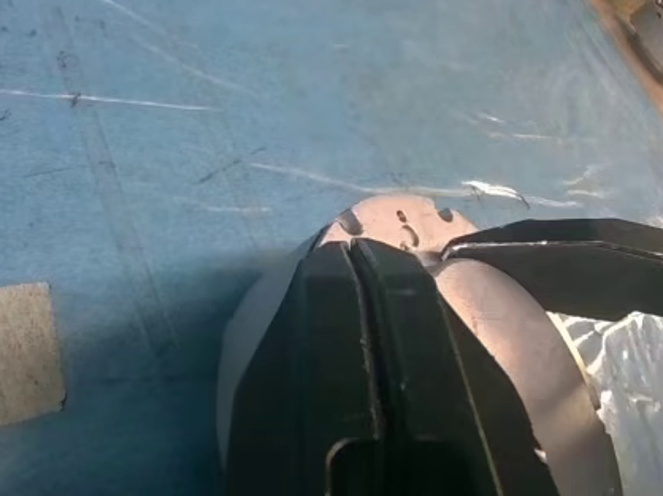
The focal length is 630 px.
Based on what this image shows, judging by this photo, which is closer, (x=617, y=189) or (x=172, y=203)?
(x=172, y=203)

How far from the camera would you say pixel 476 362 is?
0.237 feet

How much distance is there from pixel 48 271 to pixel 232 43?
0.11m

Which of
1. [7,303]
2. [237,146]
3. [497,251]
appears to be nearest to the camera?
[7,303]

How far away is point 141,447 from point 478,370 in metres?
0.07

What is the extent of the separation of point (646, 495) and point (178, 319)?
0.19m

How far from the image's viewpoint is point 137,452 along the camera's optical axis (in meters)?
0.11

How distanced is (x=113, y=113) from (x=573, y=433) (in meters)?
0.12

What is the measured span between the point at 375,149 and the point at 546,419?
0.13 metres

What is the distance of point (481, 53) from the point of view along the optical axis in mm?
335

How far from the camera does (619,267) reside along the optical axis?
0.448ft

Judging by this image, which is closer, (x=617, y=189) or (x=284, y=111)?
(x=284, y=111)

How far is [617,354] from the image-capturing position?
0.886 feet

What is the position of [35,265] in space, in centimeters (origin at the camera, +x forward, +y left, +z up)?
(11.6, 5.7, -0.3)

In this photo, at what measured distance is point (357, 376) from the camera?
2.68 inches

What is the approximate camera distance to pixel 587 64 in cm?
46.8

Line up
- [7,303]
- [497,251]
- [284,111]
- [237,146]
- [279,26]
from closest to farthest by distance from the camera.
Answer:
[7,303]
[497,251]
[237,146]
[284,111]
[279,26]

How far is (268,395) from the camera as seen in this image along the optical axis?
0.224ft

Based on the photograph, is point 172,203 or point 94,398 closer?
point 94,398

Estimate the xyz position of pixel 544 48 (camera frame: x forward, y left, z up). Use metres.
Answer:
(0.414, -0.139, 0.131)

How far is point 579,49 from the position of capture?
0.47 m

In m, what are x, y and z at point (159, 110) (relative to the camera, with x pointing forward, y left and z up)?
(0.158, 0.044, 0.036)
